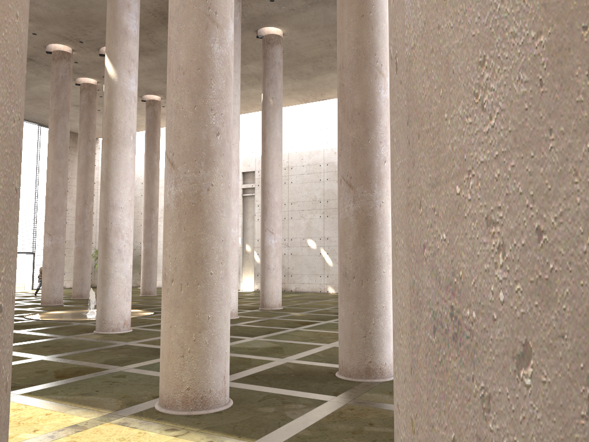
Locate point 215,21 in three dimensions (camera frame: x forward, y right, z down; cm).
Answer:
(599, -92, -234)

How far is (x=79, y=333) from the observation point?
469 inches

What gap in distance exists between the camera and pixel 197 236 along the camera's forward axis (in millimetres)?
5706

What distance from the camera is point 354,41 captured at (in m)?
7.56

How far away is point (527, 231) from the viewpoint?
1052mm

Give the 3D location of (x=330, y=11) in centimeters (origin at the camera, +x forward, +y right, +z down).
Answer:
(1800, 127, -738)

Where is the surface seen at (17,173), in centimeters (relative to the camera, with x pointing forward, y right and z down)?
(168, -91, -16)

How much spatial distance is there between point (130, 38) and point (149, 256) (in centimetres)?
1540

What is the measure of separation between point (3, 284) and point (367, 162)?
6.20 meters

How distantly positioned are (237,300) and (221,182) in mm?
10044

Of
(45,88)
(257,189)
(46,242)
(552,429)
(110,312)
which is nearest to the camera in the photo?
(552,429)

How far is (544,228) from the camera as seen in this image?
1.04 metres

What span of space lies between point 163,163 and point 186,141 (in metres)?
30.6

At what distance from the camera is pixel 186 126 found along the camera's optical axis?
581 cm

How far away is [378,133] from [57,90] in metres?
17.5

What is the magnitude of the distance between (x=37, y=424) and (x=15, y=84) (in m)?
4.64

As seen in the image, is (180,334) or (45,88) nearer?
(180,334)

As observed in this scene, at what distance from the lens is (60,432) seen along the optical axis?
16.1ft

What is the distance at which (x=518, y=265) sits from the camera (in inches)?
41.5

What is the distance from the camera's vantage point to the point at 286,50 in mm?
21314

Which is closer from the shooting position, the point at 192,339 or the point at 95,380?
the point at 192,339

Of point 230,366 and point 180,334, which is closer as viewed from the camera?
point 180,334

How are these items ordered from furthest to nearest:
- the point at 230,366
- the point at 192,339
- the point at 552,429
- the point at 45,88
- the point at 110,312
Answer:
1. the point at 45,88
2. the point at 110,312
3. the point at 230,366
4. the point at 192,339
5. the point at 552,429
